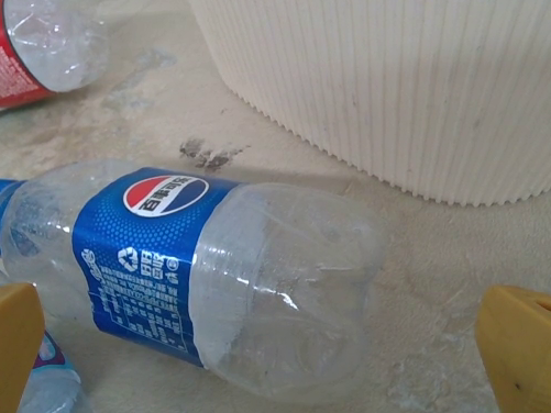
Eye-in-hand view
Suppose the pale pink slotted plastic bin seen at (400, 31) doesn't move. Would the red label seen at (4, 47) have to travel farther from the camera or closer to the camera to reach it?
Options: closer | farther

closer

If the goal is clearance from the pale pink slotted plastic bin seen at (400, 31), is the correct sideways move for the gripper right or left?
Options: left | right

left

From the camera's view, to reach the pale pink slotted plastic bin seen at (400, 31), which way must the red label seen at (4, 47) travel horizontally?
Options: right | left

right

